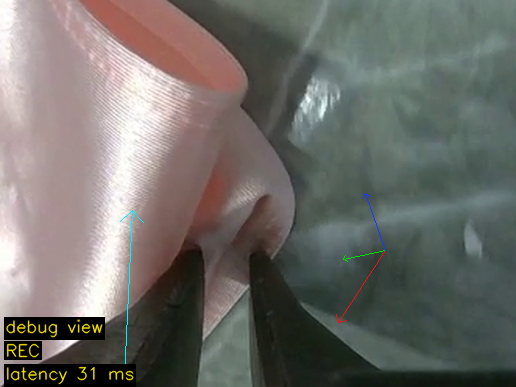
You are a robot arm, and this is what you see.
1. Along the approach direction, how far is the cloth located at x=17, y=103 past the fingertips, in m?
Looks like 0.038 m.
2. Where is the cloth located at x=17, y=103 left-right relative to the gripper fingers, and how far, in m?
Maybe 0.055 m left.
